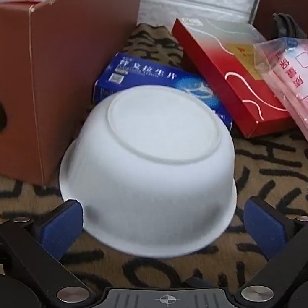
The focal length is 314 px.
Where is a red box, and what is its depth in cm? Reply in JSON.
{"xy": [232, 78], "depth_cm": 24.2}
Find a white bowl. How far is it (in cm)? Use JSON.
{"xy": [153, 162], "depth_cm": 14.8}
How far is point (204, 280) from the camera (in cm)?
14.9
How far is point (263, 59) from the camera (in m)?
0.257
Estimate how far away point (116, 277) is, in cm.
14.2
